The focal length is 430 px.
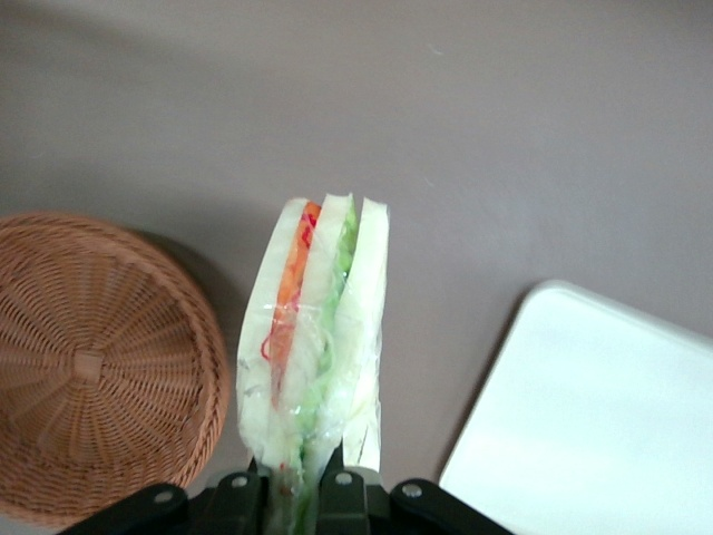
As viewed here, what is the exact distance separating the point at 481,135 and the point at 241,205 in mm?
239

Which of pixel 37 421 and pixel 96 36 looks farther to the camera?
pixel 37 421

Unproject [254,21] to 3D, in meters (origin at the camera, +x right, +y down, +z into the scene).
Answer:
(-0.096, -0.229, 0.392)

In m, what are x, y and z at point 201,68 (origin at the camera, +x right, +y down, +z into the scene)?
(-0.147, -0.189, 0.397)

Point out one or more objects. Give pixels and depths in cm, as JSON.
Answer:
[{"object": "basket", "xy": [94, 368], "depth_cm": 41.8}, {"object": "sandwich", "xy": [316, 347], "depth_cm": 13.4}, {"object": "tray", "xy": [591, 412], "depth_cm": 44.9}]

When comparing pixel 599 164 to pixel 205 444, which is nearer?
pixel 205 444

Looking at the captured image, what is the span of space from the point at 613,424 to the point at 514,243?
221 mm

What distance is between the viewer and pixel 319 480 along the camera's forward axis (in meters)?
0.118

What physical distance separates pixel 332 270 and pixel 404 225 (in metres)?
0.280

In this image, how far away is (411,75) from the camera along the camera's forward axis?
401 mm

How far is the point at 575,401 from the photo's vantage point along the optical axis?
1.465 feet

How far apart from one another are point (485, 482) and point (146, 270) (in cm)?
40.4

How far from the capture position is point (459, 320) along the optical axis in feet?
1.424

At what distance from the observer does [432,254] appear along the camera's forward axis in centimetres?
42.4

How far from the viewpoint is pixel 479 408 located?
444mm

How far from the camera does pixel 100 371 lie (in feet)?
1.372

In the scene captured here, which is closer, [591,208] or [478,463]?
[591,208]

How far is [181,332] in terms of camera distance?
414mm
